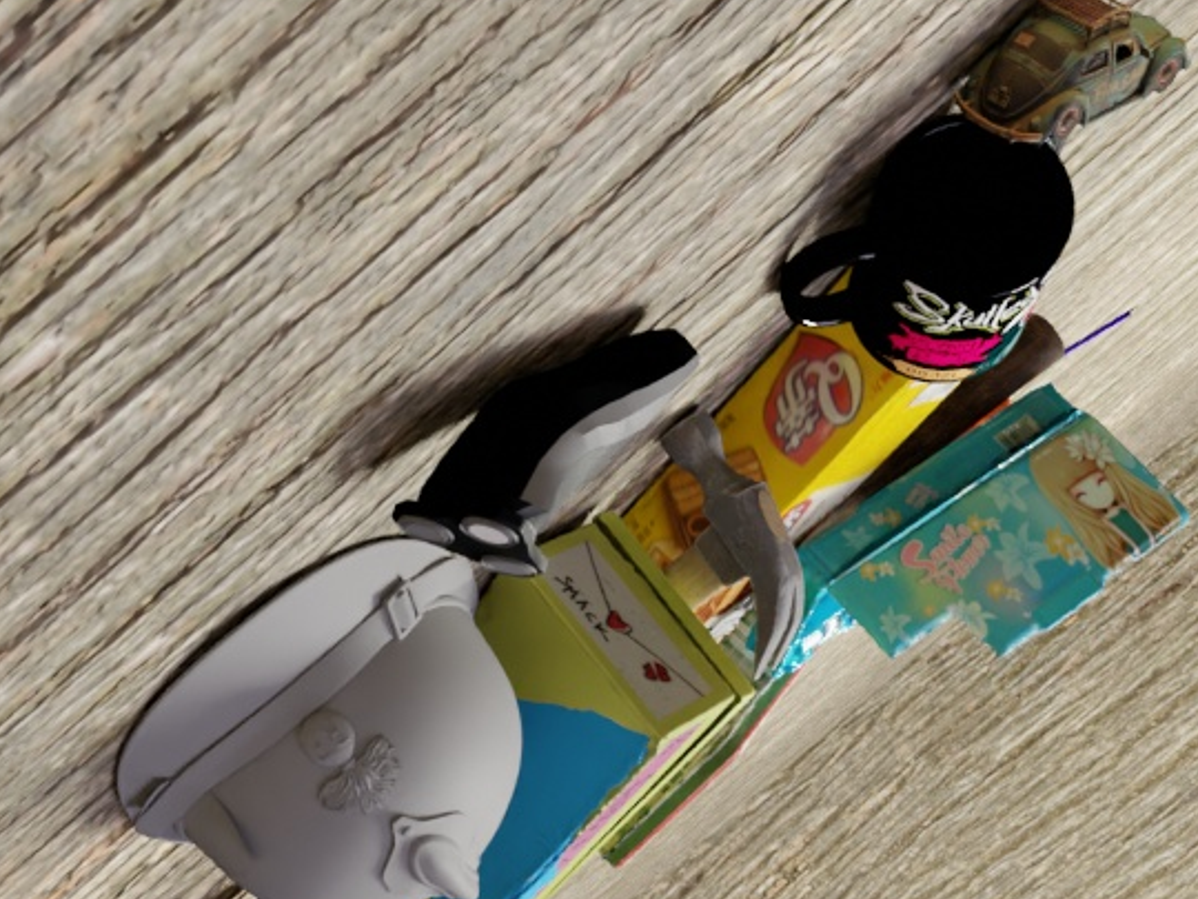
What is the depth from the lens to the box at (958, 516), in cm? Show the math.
Opposite edges: (779, 679), (1124, 445)
Physical span across the line of sight ~ 23.2 cm
Span in pixels = sqrt((1124 - 779)**2 + (679 - 445)**2) = 417 px
Focal length ~ 2040 px
Depth = focal length * physical span / span in pixels = 2040 * 23.2 / 417 = 113.5 cm
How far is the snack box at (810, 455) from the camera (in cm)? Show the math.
Opposite edges: (931, 382), (700, 620)
Physical span across the line of sight ~ 17.0 cm
Span in pixels = sqrt((931 - 700)**2 + (620 - 382)**2) = 332 px
Depth = focal length * physical span / span in pixels = 2040 * 17.0 / 332 = 104.5 cm
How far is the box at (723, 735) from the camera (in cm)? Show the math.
Opposite edges: (759, 626), (603, 860)
Physical span across the line of sight ~ 16.2 cm
Span in pixels = sqrt((759 - 603)**2 + (860 - 626)**2) = 281 px
Depth = focal length * physical span / span in pixels = 2040 * 16.2 / 281 = 117.6 cm
